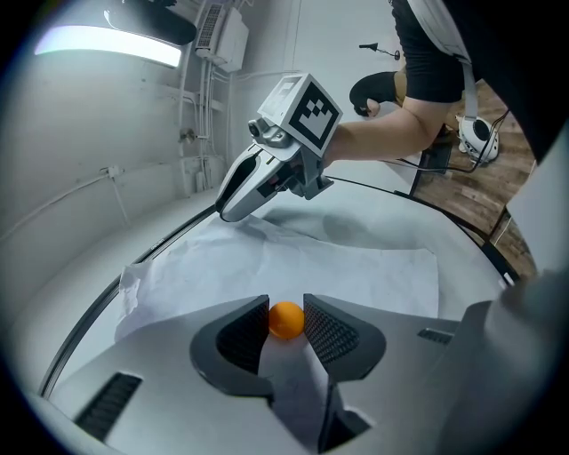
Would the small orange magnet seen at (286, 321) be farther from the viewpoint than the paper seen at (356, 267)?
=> no
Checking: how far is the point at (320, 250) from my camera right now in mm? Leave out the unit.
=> 159
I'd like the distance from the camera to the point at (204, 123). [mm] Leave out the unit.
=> 1400
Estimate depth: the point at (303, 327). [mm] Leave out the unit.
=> 99
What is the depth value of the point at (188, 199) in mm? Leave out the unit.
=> 1423
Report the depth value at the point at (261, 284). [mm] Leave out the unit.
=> 116
